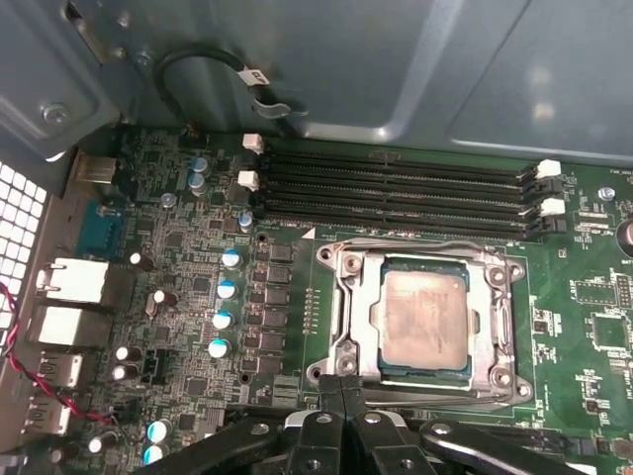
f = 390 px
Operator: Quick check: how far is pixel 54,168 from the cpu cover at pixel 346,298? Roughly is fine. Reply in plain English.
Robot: I get 14 cm.
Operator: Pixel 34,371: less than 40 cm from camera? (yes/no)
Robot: Yes
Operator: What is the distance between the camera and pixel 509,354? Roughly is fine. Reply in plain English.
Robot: Pixel 509,354 sits about 18 cm away.
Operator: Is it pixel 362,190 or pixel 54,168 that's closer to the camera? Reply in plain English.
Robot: Pixel 54,168 is nearer.
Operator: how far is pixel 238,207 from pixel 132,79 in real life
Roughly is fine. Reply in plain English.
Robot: Somewhere around 7 cm.
